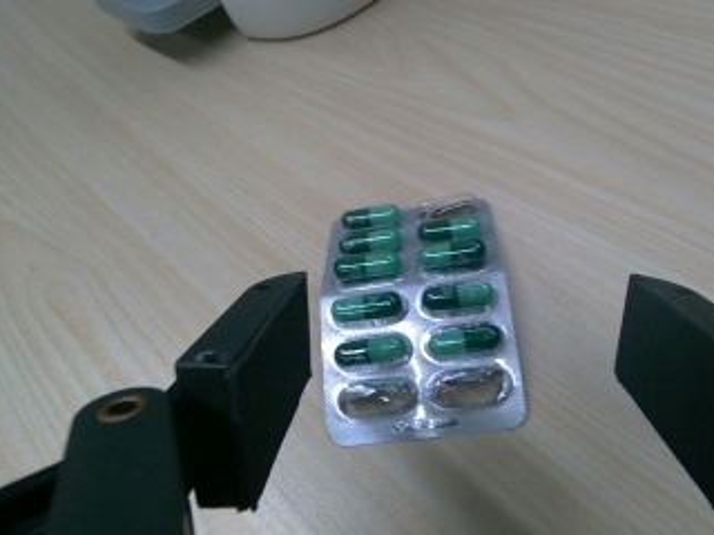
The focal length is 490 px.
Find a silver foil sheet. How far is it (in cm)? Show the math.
Pixel: (425, 319)
Edges: (321, 332), (510, 309)
Size in the image = √((510 - 321)² + (332 - 309)²) = 190 px
Real size ≈ 5.6 cm
Depth = focal length × real size / size in the image = 490 × 5.6 / 190 = 14.4 cm
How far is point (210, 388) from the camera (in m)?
0.061
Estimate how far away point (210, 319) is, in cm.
16.4
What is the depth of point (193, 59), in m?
0.244
